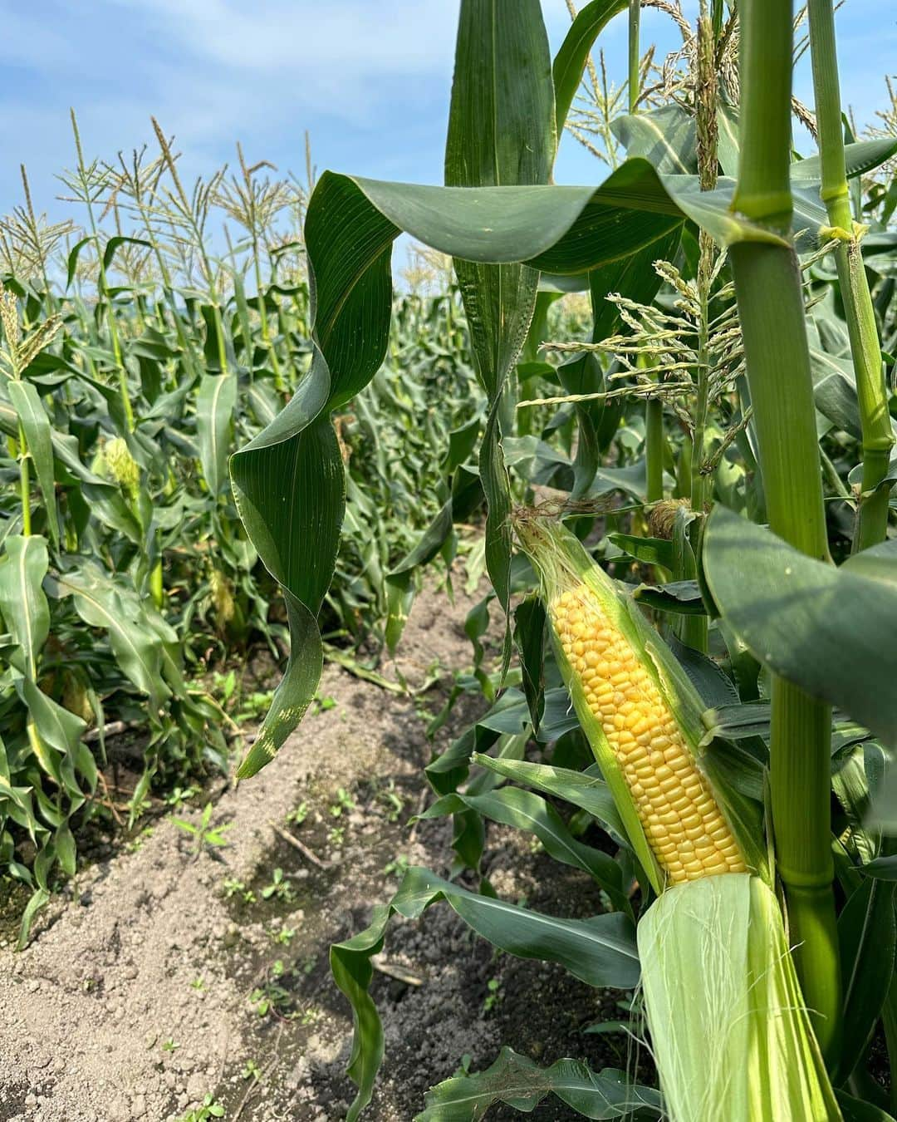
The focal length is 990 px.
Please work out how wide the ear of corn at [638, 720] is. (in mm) About 54 mm across.
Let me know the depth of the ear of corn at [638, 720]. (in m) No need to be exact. 0.46 m, roughly.
